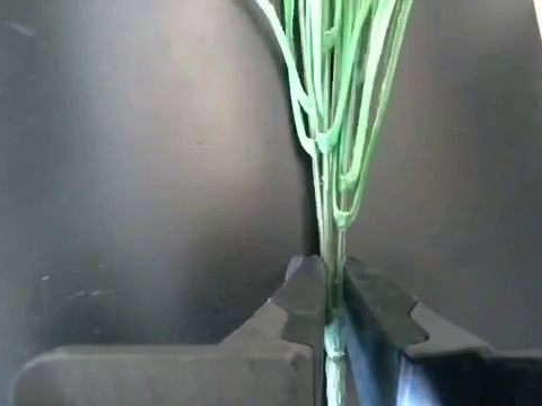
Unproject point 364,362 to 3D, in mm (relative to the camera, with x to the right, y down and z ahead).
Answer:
(20, 34, 75)

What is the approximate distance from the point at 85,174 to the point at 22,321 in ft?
0.131

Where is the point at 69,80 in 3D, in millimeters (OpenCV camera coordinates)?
(-54, -33, 103)

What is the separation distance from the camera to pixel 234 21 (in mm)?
109

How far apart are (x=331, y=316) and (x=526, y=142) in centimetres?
9.4

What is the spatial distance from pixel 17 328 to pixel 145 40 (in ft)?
0.272

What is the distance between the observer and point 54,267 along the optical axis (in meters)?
0.098

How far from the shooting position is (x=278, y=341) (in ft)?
0.193

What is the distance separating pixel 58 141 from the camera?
0.101m

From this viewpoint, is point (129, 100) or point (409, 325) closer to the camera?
point (409, 325)

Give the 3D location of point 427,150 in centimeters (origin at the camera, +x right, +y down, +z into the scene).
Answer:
(5.2, -1.7, 11.7)

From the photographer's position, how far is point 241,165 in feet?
0.347

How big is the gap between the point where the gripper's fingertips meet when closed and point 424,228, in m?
0.034

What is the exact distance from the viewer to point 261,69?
0.359 ft

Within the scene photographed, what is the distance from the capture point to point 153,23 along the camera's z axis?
4.19 inches

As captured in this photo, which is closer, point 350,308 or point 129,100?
point 350,308

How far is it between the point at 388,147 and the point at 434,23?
0.156 ft

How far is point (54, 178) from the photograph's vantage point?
0.100 meters

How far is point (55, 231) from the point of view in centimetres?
9.9

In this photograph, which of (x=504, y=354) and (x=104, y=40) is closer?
(x=504, y=354)

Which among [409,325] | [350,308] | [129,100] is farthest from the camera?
[129,100]

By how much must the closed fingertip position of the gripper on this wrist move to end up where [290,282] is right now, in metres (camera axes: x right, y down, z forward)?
(-0.014, -0.002, -0.024)

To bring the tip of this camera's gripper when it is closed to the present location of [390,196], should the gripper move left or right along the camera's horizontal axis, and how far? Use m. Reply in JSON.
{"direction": "right", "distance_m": 0.019}

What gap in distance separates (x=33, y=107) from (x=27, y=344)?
0.061 meters

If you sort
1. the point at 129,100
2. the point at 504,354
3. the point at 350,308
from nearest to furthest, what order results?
1. the point at 504,354
2. the point at 350,308
3. the point at 129,100
